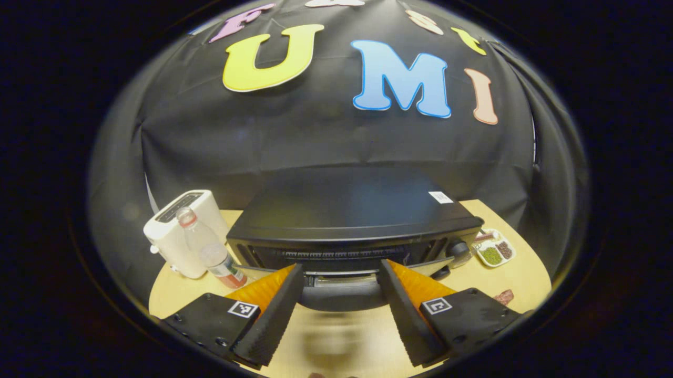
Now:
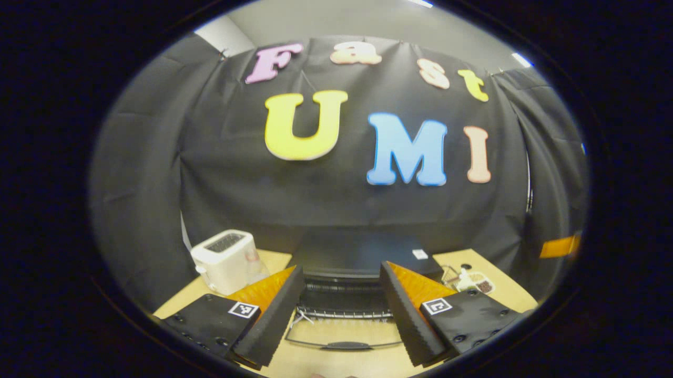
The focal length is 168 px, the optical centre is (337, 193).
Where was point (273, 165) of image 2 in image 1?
[234, 106]
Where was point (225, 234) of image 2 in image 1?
[182, 197]
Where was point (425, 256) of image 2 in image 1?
[448, 200]
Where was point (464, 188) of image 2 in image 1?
[471, 126]
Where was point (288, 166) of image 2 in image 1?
[253, 104]
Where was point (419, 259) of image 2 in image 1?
[442, 203]
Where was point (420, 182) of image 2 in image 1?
[421, 111]
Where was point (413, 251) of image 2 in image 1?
[429, 193]
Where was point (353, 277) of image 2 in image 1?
[344, 239]
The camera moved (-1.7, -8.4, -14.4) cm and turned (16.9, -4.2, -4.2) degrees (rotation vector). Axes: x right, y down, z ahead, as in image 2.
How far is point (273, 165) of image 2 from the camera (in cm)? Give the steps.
Match in image 1: (234, 106)
Lens distortion: too large to triangulate
Depth ≈ 61.1 cm
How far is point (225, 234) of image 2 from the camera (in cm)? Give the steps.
Match in image 1: (182, 197)
Lens distortion: too large to triangulate
Depth ≈ 49.8 cm
